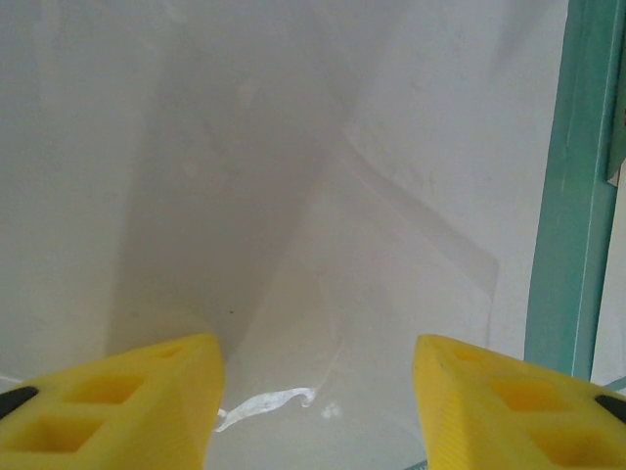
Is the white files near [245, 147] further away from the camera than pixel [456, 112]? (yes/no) No.
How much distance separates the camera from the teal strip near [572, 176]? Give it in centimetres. Roughly 14.3 centimetres.
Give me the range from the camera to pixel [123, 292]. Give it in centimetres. Close to 7.6 centimetres.
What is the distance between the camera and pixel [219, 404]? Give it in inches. About 3.4 inches.
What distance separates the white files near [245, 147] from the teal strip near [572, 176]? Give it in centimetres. Just about 12.8 centimetres.
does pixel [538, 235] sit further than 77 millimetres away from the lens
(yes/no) Yes.
